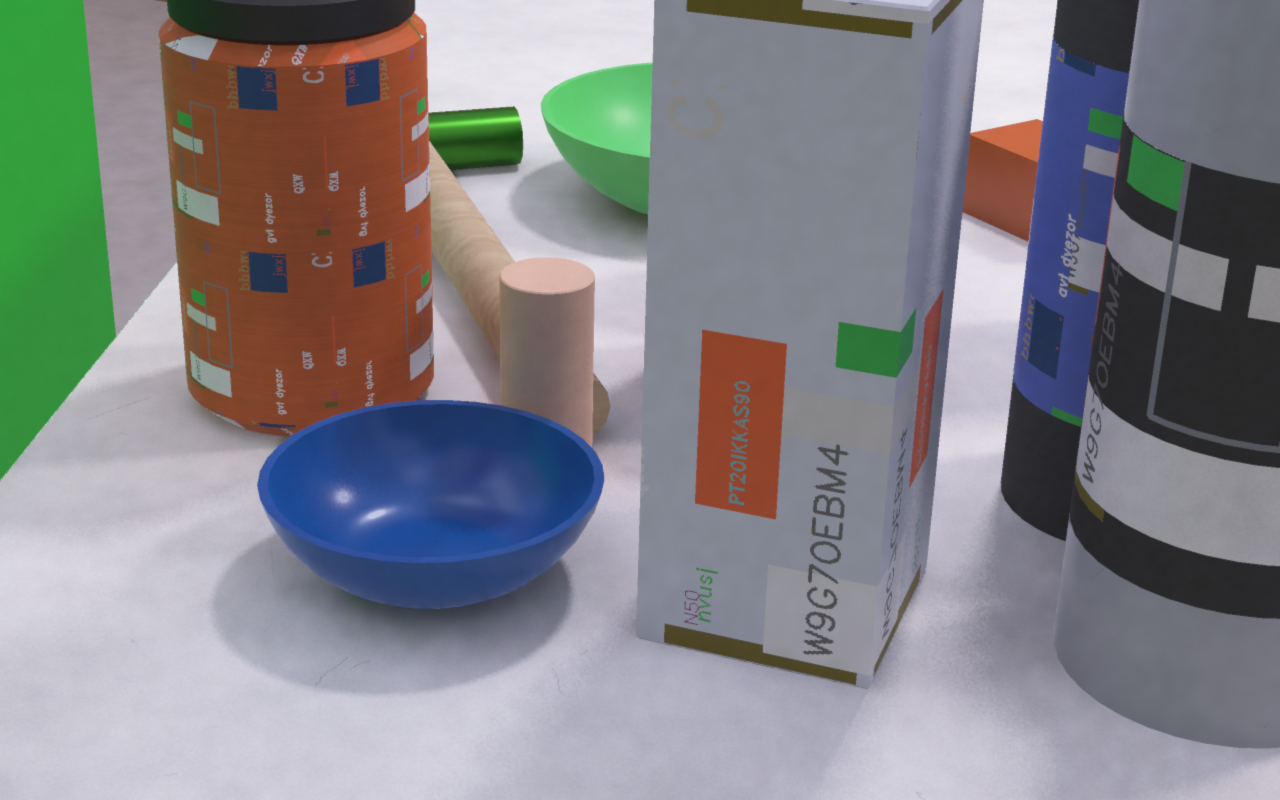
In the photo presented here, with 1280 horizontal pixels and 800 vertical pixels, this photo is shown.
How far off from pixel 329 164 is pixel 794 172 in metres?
0.193

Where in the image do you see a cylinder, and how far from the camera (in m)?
(548,341), 0.617 m

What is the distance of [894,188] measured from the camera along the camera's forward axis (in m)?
0.484

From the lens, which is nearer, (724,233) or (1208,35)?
(1208,35)

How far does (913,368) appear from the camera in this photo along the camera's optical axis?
0.525m

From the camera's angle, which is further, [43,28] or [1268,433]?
[43,28]

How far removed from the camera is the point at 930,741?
0.525 meters

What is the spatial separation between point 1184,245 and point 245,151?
0.966 ft

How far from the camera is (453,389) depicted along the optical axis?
71.0 cm

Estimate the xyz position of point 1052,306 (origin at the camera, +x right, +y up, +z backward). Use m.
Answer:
(0.124, 0.028, -0.601)

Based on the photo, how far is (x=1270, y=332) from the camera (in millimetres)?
477

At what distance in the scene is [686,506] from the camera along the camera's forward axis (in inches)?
21.34

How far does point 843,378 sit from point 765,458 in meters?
0.033

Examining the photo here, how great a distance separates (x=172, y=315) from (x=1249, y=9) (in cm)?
44.6

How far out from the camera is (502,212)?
2.856 ft

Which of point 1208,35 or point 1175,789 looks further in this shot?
point 1175,789

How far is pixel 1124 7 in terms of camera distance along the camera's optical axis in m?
0.552

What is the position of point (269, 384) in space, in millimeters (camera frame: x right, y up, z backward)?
(-122, 5, -659)
